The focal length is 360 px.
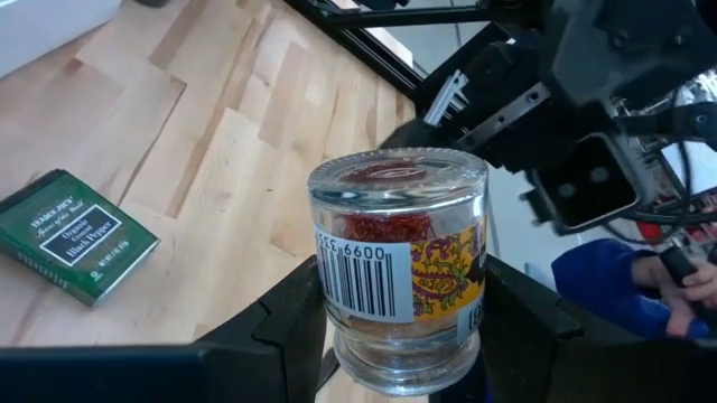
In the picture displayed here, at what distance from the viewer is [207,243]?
325mm

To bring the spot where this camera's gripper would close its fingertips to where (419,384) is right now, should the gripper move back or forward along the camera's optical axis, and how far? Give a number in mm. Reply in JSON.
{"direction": "back", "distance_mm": 28}

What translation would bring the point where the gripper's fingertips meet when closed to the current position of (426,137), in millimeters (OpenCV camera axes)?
(27, -59, 102)

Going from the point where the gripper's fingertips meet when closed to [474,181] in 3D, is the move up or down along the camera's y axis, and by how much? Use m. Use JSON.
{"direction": "up", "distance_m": 0.024}

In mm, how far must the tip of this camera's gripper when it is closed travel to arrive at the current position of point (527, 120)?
129

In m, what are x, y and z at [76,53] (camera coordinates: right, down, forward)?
(-0.255, -0.136, 0.321)

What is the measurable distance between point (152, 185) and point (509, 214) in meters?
2.740

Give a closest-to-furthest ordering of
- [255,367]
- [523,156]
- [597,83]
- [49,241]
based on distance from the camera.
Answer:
[255,367] < [597,83] < [523,156] < [49,241]

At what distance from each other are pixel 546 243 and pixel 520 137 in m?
3.162

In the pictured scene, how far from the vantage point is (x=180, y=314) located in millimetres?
285

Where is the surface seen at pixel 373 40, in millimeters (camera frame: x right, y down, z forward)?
(22, -307, 677)

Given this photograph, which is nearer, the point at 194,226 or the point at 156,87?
the point at 194,226

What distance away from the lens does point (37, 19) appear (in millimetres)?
261

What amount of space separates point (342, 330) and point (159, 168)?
0.307 metres

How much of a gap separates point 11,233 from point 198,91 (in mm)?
228

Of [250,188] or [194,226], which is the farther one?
[250,188]

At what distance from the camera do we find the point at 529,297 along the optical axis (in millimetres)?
75

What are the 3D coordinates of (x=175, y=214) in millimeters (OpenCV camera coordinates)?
(-163, 8, 317)

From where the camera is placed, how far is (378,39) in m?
0.690

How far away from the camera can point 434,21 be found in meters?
0.595

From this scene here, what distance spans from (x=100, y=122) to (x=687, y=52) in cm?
38.6

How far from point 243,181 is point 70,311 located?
0.183 m

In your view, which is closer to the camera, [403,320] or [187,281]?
[403,320]

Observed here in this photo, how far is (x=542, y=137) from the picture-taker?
0.195 metres

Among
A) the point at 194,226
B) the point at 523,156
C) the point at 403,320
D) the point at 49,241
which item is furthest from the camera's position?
the point at 194,226

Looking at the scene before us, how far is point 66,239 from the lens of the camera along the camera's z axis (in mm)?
232

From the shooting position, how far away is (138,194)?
304mm
